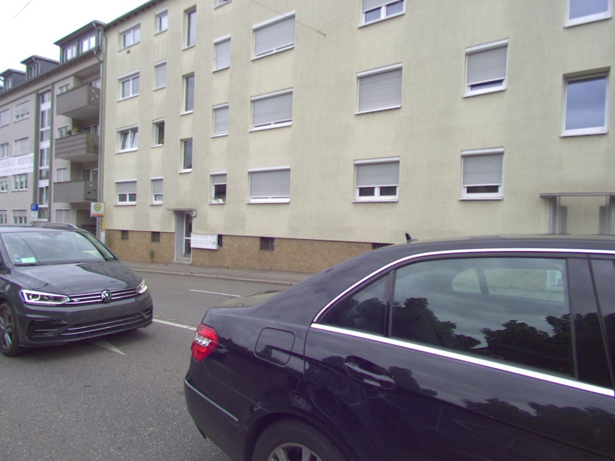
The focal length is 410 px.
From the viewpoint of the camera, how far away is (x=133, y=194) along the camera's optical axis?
2193 cm

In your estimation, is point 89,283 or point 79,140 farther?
point 79,140

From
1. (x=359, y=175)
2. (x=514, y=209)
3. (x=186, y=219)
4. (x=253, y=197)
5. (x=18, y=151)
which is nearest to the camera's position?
(x=514, y=209)

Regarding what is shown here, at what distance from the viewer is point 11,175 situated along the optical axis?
31790mm

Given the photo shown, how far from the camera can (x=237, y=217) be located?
17.2 metres

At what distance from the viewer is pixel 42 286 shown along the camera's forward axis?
464 centimetres

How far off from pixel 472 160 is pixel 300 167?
5.94 m

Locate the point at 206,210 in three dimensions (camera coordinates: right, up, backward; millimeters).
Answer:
(-4626, 894, -18389)

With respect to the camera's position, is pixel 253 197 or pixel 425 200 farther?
pixel 253 197

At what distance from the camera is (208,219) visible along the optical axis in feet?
59.9

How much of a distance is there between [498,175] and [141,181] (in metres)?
17.0

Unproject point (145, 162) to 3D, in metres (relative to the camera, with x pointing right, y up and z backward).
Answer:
(-8.54, 3.50, -21.08)

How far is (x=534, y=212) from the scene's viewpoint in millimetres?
11202

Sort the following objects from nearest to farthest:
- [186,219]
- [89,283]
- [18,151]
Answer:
1. [89,283]
2. [186,219]
3. [18,151]

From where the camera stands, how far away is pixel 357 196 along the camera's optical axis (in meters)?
14.2

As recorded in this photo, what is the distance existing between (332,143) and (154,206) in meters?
10.7

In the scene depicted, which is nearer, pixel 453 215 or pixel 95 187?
pixel 453 215

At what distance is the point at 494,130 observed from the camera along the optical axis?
11.7m

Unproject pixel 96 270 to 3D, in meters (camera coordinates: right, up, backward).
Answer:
(-2.84, -0.53, -5.34)

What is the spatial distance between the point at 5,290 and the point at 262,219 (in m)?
12.0

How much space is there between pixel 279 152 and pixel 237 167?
2.30 metres

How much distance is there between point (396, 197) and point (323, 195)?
105 inches

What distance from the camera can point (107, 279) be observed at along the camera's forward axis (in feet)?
17.2
